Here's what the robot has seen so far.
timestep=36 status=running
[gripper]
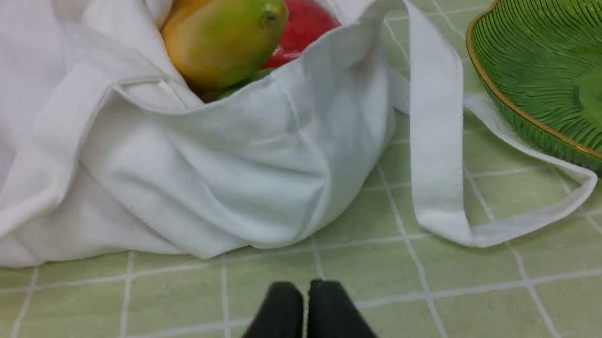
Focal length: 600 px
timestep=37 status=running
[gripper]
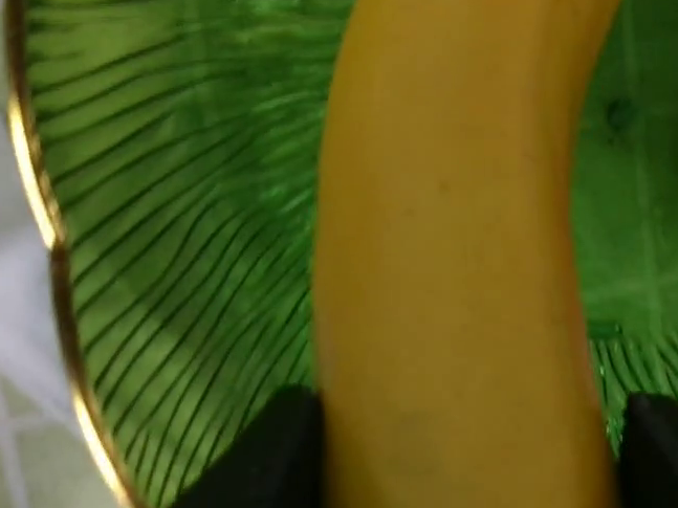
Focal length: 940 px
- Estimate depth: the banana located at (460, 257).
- 0.093 m
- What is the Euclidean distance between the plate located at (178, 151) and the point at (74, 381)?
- 0.047 m
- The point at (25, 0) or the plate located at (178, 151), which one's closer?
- the point at (25, 0)
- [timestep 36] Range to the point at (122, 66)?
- 0.253 m
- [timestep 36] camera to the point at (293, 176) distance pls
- 0.262 m
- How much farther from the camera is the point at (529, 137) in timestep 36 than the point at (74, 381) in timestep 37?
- 0.184 m
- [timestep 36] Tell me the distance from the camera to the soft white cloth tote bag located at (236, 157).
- 0.261 m
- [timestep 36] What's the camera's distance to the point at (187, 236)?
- 0.294 m
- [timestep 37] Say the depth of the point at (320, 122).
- 0.193 m
